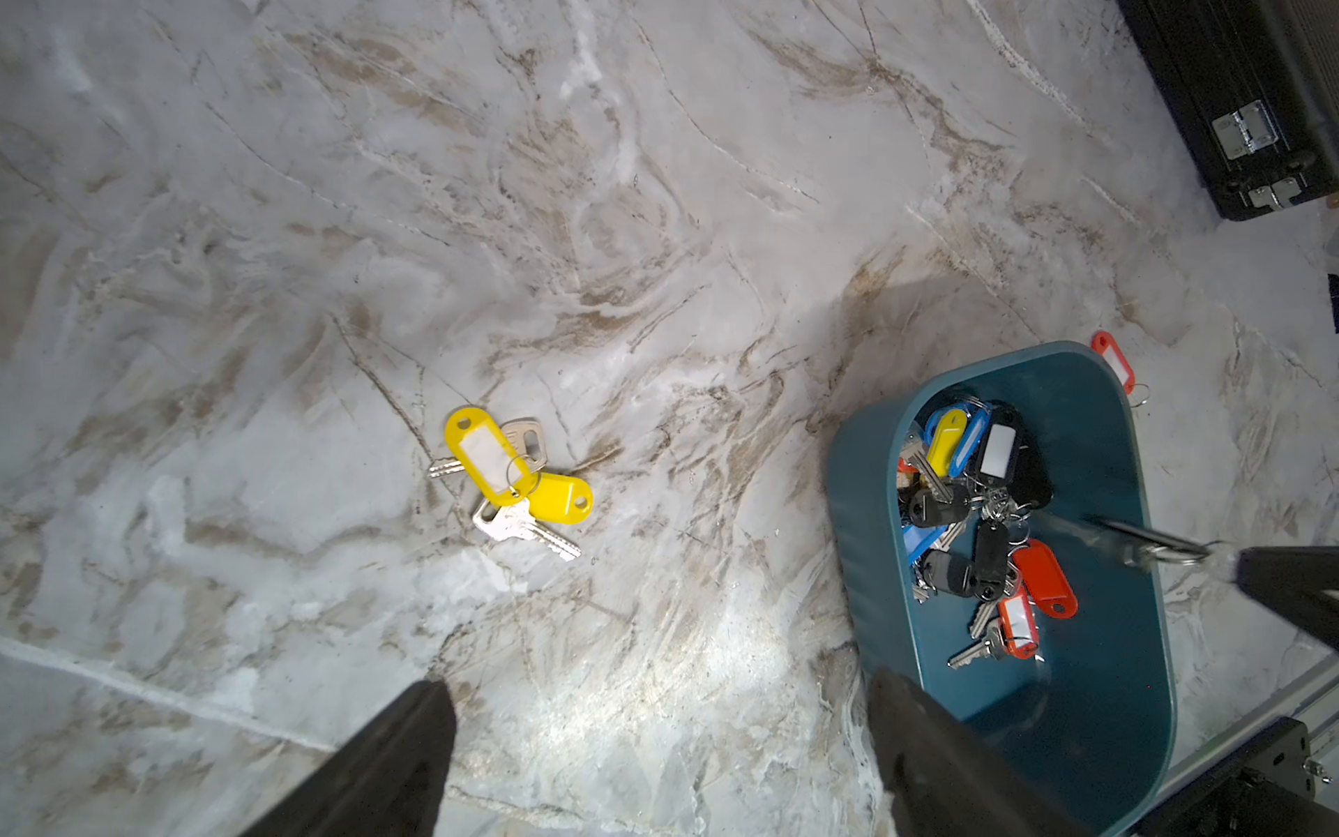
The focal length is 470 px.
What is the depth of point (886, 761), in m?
0.088
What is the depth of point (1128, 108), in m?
0.349
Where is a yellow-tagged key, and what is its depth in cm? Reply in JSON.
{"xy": [499, 472], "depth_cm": 21.3}
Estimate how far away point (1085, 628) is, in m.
0.290
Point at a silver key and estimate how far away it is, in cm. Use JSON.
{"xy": [513, 521], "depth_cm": 22.4}
